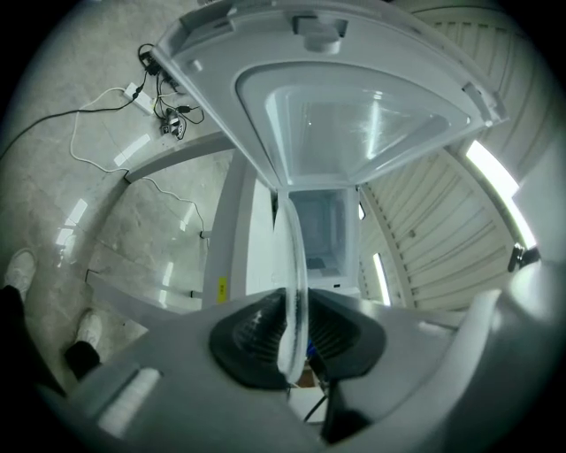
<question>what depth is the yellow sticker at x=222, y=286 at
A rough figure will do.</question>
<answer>roughly 16 centimeters</answer>
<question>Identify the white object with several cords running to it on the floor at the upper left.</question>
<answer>It looks like a power strip.</answer>
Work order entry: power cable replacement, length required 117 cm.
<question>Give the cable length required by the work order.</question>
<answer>The work order requires a cable length of 117 cm.</answer>
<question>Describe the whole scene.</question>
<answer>A wide-angle view looks past a gripper with two dark fingers toward a white appliance-like unit with its lid or door open. A shiny grey floor with cables and a person's feet in light shoes is on the left. Pale ribbed panels and bright strips of light are on the right.</answer>
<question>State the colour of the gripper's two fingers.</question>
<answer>The gripper's two fingers are black.</answer>
